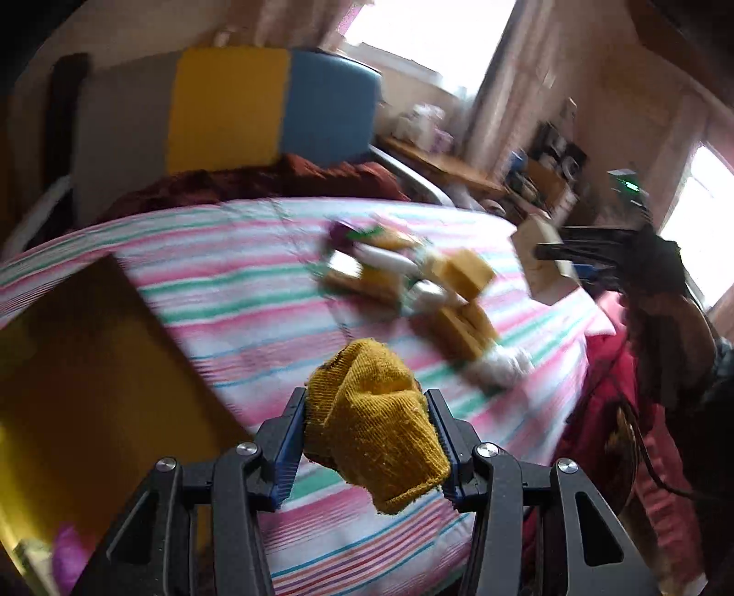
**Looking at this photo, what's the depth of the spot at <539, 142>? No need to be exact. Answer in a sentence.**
The picture puts the spot at <539, 142> at a depth of 173 cm.

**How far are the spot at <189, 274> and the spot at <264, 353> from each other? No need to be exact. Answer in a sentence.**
Measured in 3D, the distance from the spot at <189, 274> to the spot at <264, 353> is 14 cm.

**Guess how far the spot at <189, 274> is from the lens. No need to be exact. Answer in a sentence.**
In camera coordinates, the spot at <189, 274> has a depth of 27 cm.

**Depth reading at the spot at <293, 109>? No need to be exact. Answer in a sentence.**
From the viewpoint of this photo, the spot at <293, 109> is 72 cm away.

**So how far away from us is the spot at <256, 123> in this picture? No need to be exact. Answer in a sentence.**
The spot at <256, 123> lies at roughly 69 cm from the camera.

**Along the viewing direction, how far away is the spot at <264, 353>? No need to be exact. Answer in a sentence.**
The camera sees the spot at <264, 353> at a depth of 23 cm.

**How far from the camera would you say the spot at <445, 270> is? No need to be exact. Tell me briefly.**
The spot at <445, 270> sits 32 cm from the camera.

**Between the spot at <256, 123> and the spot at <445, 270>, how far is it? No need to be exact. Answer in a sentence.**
As the crow flies, the spot at <445, 270> to the spot at <256, 123> is 82 cm.

